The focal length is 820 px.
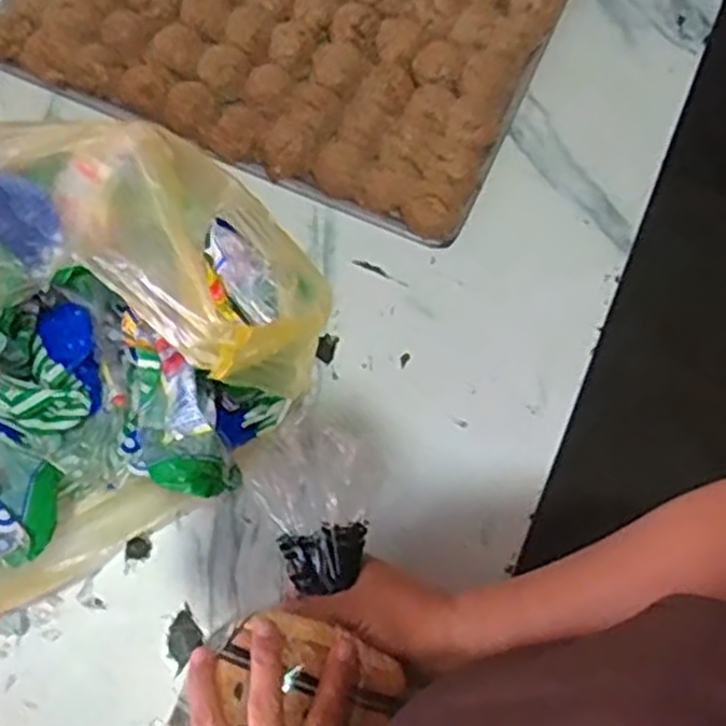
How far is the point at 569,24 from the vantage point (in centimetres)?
73.9

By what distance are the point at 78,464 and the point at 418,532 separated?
24.1 cm

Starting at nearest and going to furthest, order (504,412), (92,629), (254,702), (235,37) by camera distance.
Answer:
(254,702), (92,629), (504,412), (235,37)

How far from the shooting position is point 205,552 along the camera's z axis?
0.572 m

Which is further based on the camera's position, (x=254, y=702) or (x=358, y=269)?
(x=358, y=269)

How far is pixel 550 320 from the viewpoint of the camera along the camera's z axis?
656mm

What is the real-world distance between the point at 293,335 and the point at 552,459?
26.7 cm

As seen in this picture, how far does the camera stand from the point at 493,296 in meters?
0.656

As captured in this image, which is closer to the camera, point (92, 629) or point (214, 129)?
point (92, 629)

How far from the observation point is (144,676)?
0.539m

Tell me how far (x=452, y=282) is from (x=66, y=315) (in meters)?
0.298

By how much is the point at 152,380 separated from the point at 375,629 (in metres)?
0.197

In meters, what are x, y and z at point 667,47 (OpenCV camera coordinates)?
(0.260, -0.271, 0.743)

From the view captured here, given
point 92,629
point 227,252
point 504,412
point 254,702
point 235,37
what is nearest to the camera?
point 254,702

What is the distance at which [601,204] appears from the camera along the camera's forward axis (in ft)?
2.244

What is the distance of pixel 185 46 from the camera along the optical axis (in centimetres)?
69.0

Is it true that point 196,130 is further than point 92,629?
Yes

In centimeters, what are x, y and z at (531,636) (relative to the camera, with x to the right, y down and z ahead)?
(9.0, 14.7, 45.0)

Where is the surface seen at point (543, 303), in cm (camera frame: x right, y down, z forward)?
(14.0, -4.7, 66.1)

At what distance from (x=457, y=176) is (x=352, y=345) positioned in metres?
0.163

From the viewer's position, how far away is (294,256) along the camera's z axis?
0.500 m

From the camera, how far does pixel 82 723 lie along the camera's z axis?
0.525m

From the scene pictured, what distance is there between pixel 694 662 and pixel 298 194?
1.605 feet
